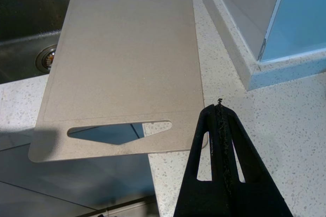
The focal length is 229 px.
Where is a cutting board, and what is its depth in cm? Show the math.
Location: (124, 63)
Opposite edges: (48, 77), (200, 77)
Size in the image = 200 - 48 = 152 px
Real size ≈ 26.1 cm
Depth = focal length * real size / size in the image = 229 * 26.1 / 152 = 39.3 cm
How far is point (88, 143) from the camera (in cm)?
32.7
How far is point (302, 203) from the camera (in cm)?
28.6
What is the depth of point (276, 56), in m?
0.330
